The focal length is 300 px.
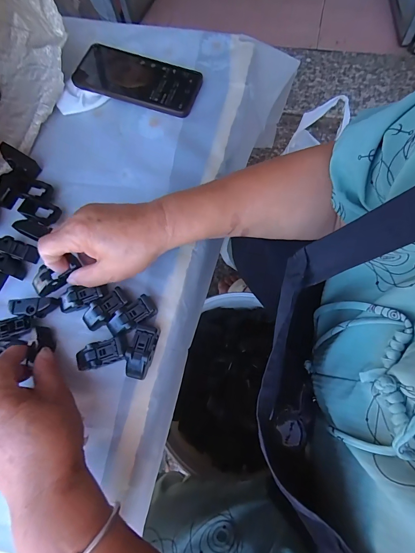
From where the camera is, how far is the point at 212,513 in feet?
1.089

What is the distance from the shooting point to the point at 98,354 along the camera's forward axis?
28.8 cm

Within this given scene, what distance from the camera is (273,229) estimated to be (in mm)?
315

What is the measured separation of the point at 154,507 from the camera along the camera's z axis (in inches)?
14.05

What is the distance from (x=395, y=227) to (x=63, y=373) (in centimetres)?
30.5

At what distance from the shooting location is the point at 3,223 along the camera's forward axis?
0.353 m

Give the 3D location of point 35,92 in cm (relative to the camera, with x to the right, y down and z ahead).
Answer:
(-23.5, -25.2, 40.8)

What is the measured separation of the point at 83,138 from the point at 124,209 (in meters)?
0.185

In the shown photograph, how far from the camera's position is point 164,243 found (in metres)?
0.276

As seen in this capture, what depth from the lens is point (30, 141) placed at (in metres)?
0.391

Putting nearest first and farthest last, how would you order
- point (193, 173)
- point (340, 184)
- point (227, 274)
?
1. point (340, 184)
2. point (193, 173)
3. point (227, 274)

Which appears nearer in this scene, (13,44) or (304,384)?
(304,384)

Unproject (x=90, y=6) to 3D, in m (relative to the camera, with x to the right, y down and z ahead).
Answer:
(-0.431, -1.000, 1.091)

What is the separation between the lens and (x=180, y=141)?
379mm

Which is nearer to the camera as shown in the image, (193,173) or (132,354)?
(132,354)

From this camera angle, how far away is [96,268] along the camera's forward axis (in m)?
0.278

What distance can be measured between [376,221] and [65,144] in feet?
1.270

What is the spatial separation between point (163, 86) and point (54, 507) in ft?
1.511

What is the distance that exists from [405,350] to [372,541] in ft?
0.363

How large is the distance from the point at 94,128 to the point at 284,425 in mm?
419

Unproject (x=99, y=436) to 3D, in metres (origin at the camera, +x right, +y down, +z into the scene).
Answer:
(-0.098, 0.146, 0.278)

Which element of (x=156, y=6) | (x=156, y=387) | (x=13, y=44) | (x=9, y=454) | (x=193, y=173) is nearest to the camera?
(x=9, y=454)

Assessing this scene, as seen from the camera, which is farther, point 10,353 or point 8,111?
point 8,111
